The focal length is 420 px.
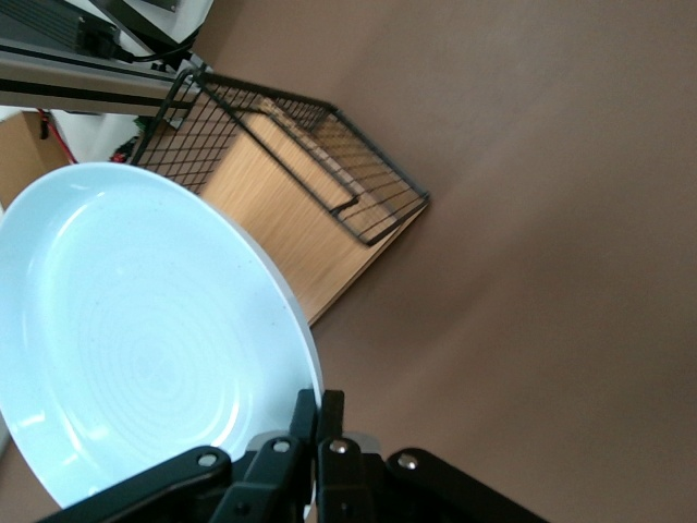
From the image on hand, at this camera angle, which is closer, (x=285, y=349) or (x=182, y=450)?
(x=285, y=349)

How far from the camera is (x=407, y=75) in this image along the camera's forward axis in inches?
17.89

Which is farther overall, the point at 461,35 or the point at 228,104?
the point at 461,35

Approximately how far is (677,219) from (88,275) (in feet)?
1.62

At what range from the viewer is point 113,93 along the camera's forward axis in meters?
0.44

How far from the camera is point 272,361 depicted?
174 mm

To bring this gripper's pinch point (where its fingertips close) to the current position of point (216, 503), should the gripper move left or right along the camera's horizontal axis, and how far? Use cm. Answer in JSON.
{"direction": "left", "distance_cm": 2.4}

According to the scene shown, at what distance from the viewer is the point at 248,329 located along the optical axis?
0.574 feet

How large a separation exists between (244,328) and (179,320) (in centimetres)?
3.4

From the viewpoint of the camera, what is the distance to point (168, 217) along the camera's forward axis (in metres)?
0.17

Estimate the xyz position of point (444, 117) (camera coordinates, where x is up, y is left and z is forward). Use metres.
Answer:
(0.157, -0.101, 0.453)

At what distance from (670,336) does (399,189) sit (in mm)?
323

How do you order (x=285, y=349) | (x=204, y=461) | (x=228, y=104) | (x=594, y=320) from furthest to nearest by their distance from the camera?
(x=594, y=320), (x=228, y=104), (x=285, y=349), (x=204, y=461)

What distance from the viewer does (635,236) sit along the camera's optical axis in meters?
0.42

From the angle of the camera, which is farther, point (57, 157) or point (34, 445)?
point (57, 157)

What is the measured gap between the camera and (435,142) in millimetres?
463

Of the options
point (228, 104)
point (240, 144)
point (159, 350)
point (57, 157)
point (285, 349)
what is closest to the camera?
point (285, 349)

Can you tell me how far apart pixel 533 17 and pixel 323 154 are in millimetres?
256

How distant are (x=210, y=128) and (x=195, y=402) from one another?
43.8 cm

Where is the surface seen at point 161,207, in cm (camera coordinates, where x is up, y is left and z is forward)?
(2.2, 7.6, 16.8)

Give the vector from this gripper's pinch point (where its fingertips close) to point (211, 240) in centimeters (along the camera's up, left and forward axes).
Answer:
(6.9, 4.4, 0.0)

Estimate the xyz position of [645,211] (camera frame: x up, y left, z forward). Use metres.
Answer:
(0.051, -0.292, 0.415)

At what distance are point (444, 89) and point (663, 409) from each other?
0.42 metres

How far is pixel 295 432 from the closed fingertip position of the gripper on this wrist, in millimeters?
37

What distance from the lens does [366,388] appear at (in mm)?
573

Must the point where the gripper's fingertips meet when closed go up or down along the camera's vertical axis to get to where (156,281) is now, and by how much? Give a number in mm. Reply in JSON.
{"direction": "up", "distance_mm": 52}

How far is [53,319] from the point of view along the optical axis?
0.684ft
